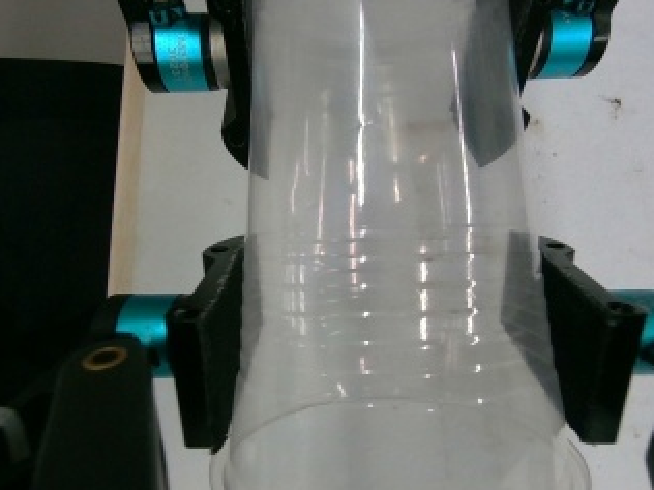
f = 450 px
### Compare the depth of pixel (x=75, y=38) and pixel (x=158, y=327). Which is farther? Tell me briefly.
Pixel (x=75, y=38), by depth.

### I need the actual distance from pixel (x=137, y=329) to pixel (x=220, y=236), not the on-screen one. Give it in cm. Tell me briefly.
15.3 cm or so.

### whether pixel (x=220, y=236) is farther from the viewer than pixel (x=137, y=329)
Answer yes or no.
yes

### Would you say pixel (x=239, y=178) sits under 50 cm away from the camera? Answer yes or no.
yes

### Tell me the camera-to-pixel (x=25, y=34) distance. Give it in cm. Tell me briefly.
Pixel (x=25, y=34) sits about 102.2 cm away.

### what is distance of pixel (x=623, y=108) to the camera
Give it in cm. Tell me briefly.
Close to 24.5 cm.

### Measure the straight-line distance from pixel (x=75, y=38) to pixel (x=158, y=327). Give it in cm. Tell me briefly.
I get 119.7 cm.

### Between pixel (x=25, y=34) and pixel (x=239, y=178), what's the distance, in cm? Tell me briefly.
I get 111.3 cm.

